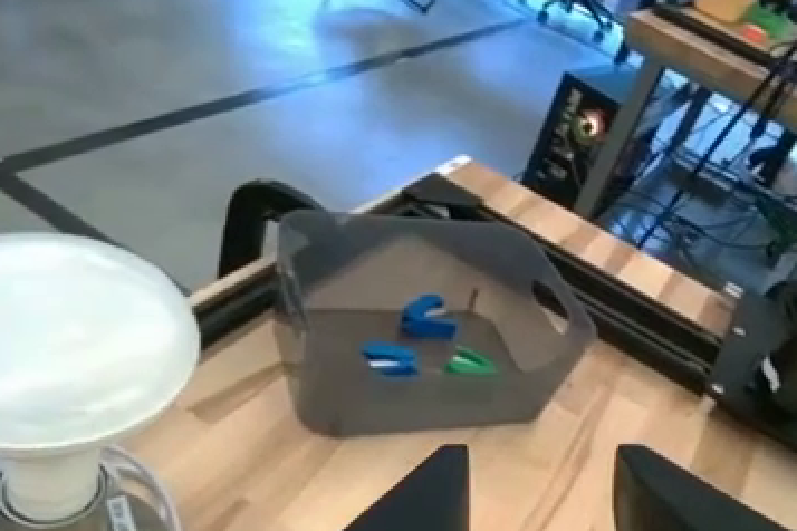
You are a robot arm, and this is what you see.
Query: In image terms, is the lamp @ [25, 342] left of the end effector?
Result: Yes.
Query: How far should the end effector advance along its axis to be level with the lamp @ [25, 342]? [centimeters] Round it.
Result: 11
